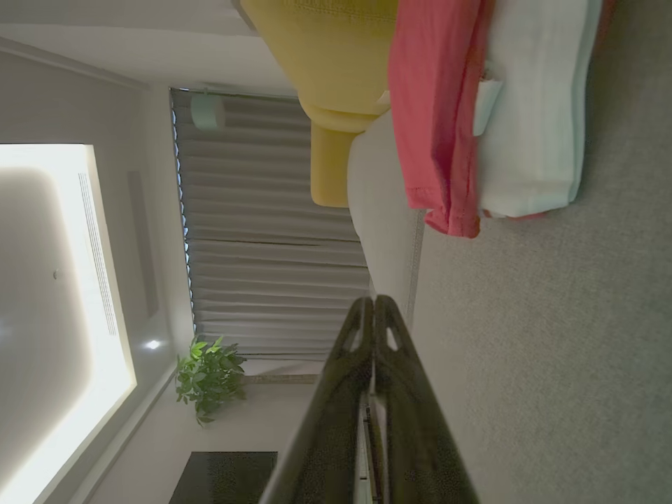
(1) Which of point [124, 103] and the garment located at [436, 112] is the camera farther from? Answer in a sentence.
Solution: Measured from the camera, the farther of point [124, 103] and the garment located at [436, 112] is point [124, 103].
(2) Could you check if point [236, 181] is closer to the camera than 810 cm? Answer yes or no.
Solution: Yes.
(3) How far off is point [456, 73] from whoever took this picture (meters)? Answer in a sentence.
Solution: The depth of point [456, 73] is 0.166 m.
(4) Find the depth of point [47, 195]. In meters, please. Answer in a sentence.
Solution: Along the camera's viewing axis, point [47, 195] is 2.485 m out.
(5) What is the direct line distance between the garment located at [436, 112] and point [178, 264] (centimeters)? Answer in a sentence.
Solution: The segment joining the garment located at [436, 112] and point [178, 264] has a length of 427.5 cm.
